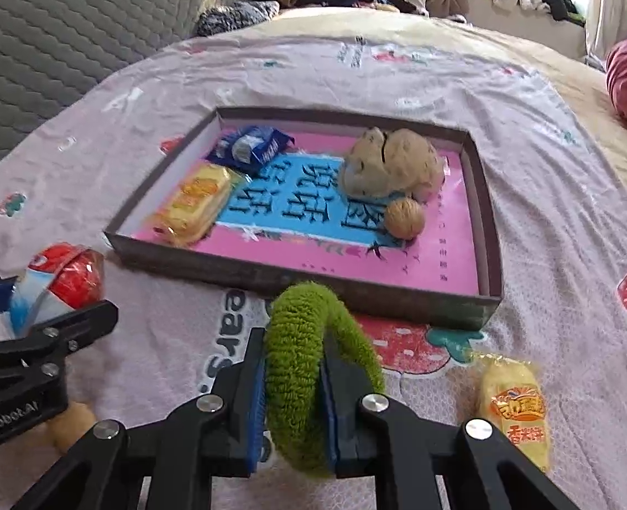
Question: Estimate depth: the spot at pixel x=529, y=360.
Answer: Roughly 18.2 cm.

Question: Estimate depth: the spot at pixel x=90, y=209.
Answer: Roughly 30.1 cm.

Question: Estimate depth: the spot at pixel x=328, y=363.
Answer: Roughly 9.4 cm.

